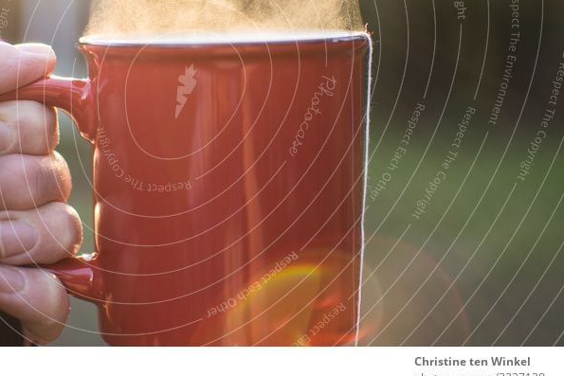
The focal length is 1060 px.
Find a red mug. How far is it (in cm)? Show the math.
Location: (221, 188)
Opposite edges: (207, 37), (238, 344)
Size in the image = √((238 − 207)² + (344 − 37)²) = 309 px
Real size ≈ 9.5 cm
Distance = focal length × real size / size in the image = 1060 × 9.5 / 309 = 32.6 cm
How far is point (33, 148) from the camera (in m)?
0.353
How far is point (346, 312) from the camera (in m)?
0.351
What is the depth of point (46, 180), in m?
0.356
